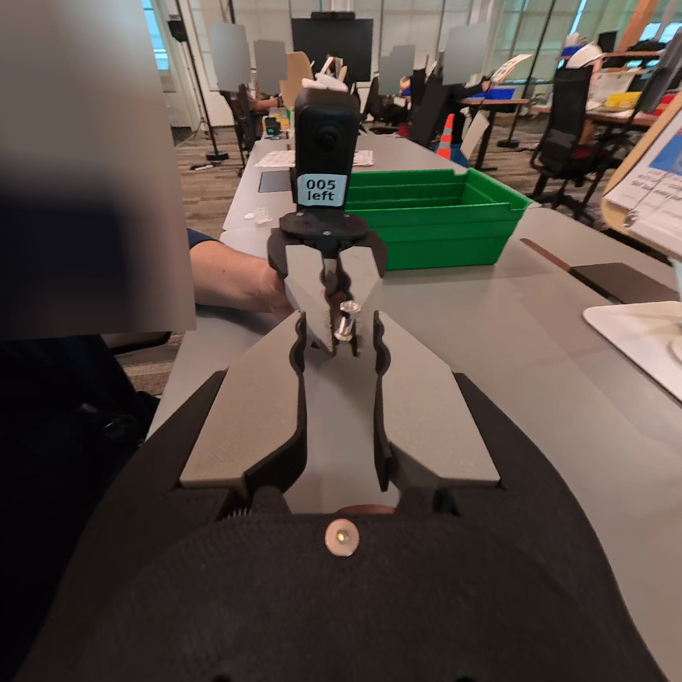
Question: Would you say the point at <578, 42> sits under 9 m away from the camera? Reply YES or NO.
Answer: YES

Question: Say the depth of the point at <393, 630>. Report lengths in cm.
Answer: 4.0 cm

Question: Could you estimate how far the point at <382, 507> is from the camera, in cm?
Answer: 21.3 cm

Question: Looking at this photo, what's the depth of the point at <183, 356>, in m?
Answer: 0.333 m

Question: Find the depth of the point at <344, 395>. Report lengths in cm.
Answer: 28.9 cm

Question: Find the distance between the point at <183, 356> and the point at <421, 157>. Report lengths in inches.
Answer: 46.4 in

